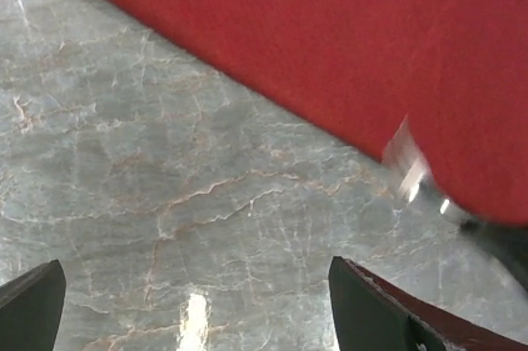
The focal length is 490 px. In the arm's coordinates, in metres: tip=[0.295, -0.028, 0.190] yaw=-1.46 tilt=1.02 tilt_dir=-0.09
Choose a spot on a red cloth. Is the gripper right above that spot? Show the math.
Red cloth: at (364, 18)
Going straight down, the gripper lands at: (113, 267)
Error right in the picture ≈ 0.196 m
Error up in the picture ≈ 0.198 m
Picture right, in the arm's axes = (cos(yaw), sin(yaw)) = (cos(-1.46), sin(-1.46)) = (0.111, -0.994)
Picture up, in the arm's axes = (-sin(yaw), cos(yaw)) = (0.994, 0.111)
Move = error right × picture right + error up × picture up = 0.196 × (0.111, -0.994) + 0.198 × (0.994, 0.111) = (0.219, -0.173) m
Target = tip + move = (0.295, -0.028) + (0.219, -0.173) = (0.514, -0.201) m
Distance to move = √(0.219² + (-0.173)²) = 0.279 m
Lined up (within 0.02 m)? 0.279 ≥ 0.02, so no
